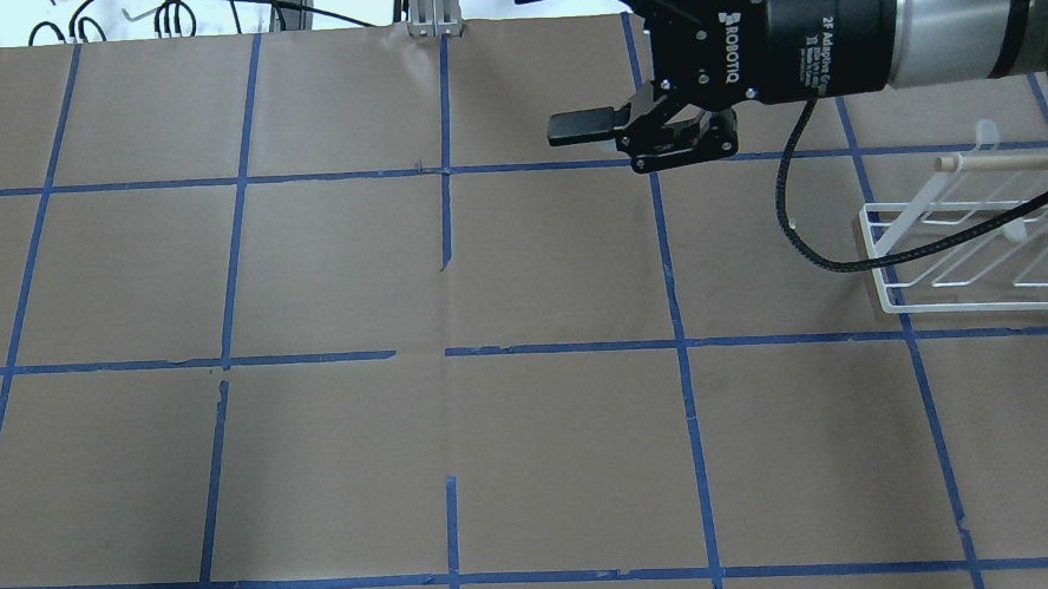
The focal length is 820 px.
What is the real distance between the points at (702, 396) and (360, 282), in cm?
38.8
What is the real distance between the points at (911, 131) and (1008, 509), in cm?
44.8
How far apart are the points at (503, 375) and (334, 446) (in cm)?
19.1
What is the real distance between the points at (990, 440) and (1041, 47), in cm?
57.4
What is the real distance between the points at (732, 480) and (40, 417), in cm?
71.6
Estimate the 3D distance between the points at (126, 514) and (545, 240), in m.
0.54
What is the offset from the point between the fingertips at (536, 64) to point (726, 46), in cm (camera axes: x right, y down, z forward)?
9.0, 0.6, -4.2
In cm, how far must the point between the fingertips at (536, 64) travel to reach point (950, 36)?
19.5
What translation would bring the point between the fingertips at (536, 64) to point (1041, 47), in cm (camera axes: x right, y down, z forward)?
20.7, 2.8, -9.7
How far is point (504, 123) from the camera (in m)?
1.00
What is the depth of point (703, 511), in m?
0.80
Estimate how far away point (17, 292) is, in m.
0.94
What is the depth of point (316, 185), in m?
0.98
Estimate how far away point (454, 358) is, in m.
0.88
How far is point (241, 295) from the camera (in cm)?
93.0
